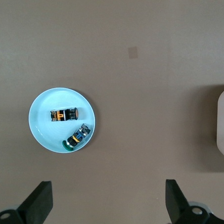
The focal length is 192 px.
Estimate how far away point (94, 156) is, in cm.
56.1
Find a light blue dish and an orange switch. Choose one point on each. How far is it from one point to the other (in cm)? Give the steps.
Light blue dish: pixel (44, 131), depth: about 54.8 cm
Orange switch: pixel (63, 114), depth: about 50.5 cm
Offset in the image plane: about 8.7 cm
Depth offset = 54.8 - 50.5 = 4.3 cm
Total distance = sqrt(offset in the image plane^2 + depth offset^2) = sqrt(8.7^2 + 4.3^2) = 9.7 cm
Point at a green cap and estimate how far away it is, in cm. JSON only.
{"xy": [76, 136], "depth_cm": 51.6}
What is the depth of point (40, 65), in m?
0.52
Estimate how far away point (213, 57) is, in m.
0.51
